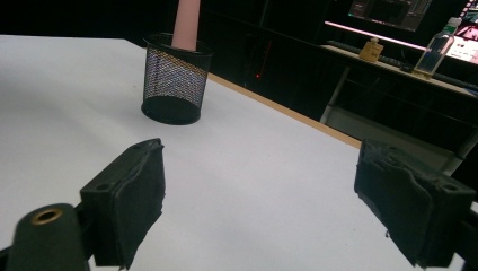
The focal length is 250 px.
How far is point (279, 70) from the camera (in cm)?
178.0
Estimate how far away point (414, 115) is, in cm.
147.3
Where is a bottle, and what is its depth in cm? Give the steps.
Position in the image: (433, 54)
Opposite edges: (430, 41), (447, 52)
Size in pixels = √((447 - 430)² + (52 - 41)²) = 20 px
True size ≈ 8.1 cm
Depth = focal length · true size / size in pixels = 250 · 8.1 / 20 = 101.2 cm
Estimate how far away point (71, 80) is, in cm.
35.9
